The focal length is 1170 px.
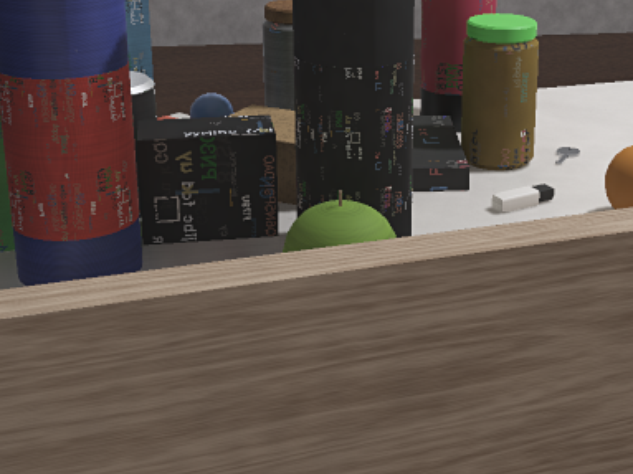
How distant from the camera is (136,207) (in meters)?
0.86

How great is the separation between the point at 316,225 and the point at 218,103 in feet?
1.35

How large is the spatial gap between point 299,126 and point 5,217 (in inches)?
9.28

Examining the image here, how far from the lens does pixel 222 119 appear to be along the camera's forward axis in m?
0.94

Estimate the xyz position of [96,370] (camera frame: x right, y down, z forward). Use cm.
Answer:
(-6.4, 3.9, 35.3)

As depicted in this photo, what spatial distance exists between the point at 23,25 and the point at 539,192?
0.44m

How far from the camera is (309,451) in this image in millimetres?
385

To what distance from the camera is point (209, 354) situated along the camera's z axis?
36.2 cm

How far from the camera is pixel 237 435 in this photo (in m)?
0.38

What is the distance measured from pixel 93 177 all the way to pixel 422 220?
27.9 centimetres

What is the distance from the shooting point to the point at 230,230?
927 mm

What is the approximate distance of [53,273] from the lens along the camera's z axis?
0.84 m

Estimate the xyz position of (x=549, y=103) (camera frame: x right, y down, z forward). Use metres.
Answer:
(0.260, -0.149, 1.279)

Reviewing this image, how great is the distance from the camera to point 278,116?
41.29 inches

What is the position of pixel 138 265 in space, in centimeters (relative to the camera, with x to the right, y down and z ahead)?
(-12.9, 2.0, 87.5)

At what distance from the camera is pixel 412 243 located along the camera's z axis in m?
0.38
